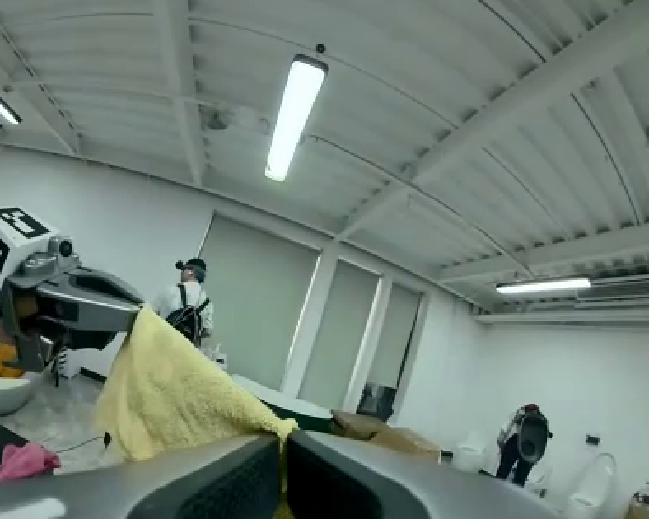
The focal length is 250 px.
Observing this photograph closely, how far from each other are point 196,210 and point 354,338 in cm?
296.2

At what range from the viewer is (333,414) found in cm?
281.2

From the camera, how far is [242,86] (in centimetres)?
174.9

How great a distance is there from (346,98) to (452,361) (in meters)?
4.341

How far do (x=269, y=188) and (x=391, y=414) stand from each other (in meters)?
3.918

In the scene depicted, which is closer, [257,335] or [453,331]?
[257,335]

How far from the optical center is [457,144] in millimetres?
1675

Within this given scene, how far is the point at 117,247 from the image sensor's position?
8.650 feet

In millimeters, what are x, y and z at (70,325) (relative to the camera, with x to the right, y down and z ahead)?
(-225, 49, 148)

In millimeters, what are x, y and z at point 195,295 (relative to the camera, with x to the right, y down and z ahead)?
(-1062, 276, 1868)

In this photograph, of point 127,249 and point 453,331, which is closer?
point 127,249

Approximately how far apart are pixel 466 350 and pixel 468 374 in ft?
1.587

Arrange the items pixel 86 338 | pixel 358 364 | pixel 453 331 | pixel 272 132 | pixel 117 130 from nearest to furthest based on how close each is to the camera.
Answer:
1. pixel 86 338
2. pixel 272 132
3. pixel 117 130
4. pixel 358 364
5. pixel 453 331

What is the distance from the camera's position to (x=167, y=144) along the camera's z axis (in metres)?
2.552

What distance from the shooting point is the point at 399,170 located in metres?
2.338

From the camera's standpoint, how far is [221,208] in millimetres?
3283

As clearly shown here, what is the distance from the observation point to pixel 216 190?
3052 millimetres
